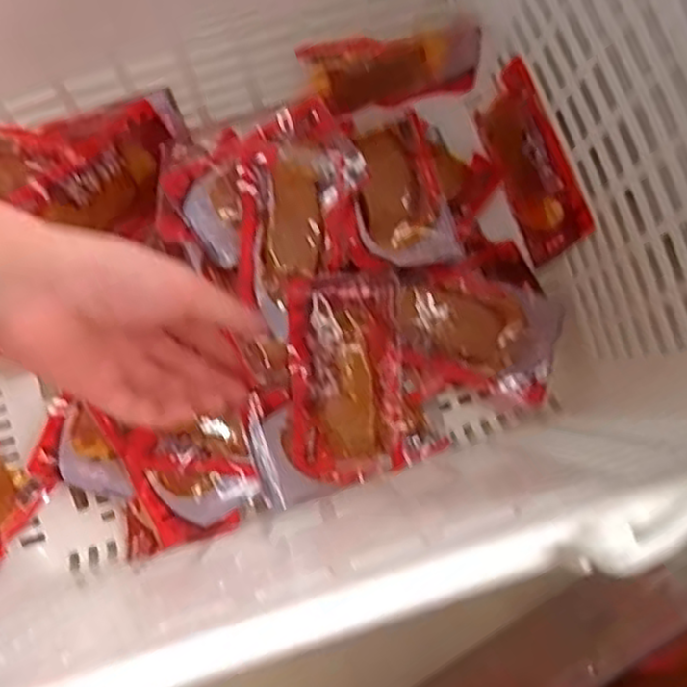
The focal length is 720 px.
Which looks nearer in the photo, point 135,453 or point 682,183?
point 682,183

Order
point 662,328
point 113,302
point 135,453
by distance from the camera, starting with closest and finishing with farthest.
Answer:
point 113,302
point 662,328
point 135,453

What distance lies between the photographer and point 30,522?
0.425m

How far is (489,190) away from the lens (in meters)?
0.459

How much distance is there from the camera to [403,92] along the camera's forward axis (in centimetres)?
46.1

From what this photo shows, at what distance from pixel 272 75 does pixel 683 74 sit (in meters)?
0.226

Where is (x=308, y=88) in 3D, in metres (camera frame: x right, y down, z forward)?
(-0.022, -0.158, 0.447)

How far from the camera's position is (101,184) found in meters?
0.418

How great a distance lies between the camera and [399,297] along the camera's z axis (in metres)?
0.421

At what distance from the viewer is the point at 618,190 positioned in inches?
14.71

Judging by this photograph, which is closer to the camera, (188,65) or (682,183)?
(682,183)

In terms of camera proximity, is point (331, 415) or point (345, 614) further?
point (331, 415)

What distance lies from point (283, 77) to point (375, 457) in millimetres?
233

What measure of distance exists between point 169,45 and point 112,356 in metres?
0.169

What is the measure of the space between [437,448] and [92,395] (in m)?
0.203

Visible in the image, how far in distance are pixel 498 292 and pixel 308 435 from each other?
0.145m

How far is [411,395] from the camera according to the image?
1.407 feet

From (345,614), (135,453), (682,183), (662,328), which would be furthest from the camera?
(135,453)

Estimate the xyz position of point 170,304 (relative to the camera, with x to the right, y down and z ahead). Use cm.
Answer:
(-7.5, -1.7, 31.4)

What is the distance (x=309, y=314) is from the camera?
0.420 m

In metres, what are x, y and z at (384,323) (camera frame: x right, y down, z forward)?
(0.024, -0.011, 0.419)

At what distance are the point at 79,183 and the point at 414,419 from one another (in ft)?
0.782

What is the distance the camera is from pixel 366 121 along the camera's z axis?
1.535 ft
